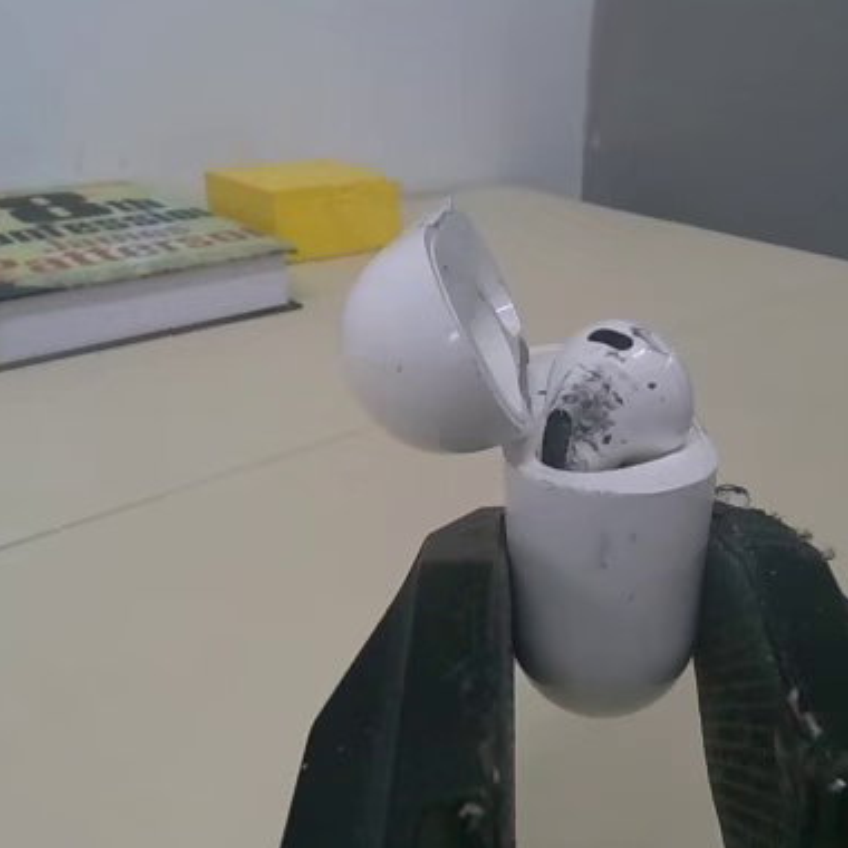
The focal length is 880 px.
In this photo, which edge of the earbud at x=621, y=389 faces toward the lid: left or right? left
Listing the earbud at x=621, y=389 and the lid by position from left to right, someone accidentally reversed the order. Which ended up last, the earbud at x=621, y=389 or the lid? the lid
